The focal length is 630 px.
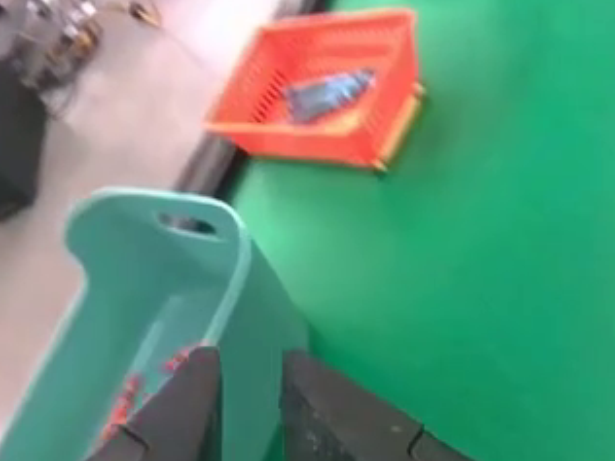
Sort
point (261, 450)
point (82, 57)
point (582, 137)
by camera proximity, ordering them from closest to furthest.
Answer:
1. point (261, 450)
2. point (582, 137)
3. point (82, 57)

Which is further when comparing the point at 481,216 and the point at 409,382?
the point at 481,216

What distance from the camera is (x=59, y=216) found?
223.0 cm

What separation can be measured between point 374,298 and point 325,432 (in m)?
0.35

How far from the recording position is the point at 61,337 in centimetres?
44.3

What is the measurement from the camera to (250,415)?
0.36 metres

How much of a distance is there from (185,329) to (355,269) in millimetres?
140

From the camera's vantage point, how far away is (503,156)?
44.5 centimetres

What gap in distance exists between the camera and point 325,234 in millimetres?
479

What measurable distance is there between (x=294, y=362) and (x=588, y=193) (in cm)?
34.8

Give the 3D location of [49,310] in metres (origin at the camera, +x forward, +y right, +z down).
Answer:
(1.965, -0.851, 0.262)

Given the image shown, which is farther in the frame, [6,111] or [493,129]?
[6,111]

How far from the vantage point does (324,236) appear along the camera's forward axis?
47.9 cm

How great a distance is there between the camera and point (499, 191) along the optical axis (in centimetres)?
43.3

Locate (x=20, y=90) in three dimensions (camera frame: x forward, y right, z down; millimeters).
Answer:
(2579, -1234, -609)

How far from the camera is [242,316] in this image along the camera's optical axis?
0.34 meters

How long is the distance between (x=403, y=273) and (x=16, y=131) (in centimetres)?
241.2
